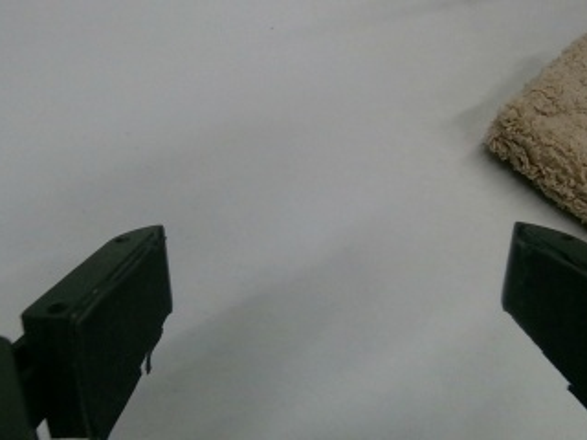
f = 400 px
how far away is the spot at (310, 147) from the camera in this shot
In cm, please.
About 18.5 cm

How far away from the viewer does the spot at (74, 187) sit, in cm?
About 15.5 cm

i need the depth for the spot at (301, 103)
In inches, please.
About 7.9 in

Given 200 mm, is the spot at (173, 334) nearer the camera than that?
Yes

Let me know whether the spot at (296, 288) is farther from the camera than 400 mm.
No

